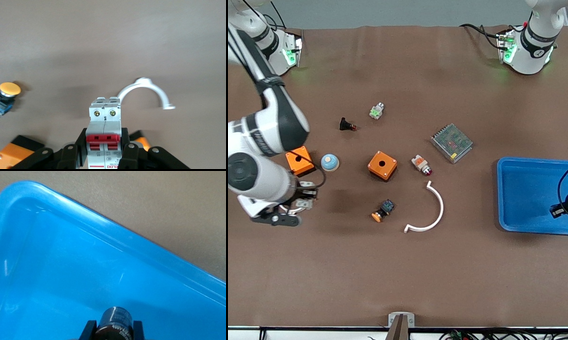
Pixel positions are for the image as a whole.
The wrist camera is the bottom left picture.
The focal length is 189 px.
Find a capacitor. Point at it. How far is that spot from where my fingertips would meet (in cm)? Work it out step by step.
Where the fingertips would meet: pixel (114, 338), depth ≈ 16.4 cm
Capacitor: pixel (113, 335), depth ≈ 13.4 cm
Forward = object depth - fingertip depth = 13.4 - 16.4 = -3.0 cm
Right of the fingertips ≈ 0.2 cm
Down from the fingertips ≈ -1.3 cm
Total distance = √(forward² + right² + down²) = √((-3.0)² + 0.2² + (-1.3)²) = 3.3 cm
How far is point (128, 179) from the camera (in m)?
0.185
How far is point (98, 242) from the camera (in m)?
0.201
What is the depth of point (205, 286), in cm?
17.4
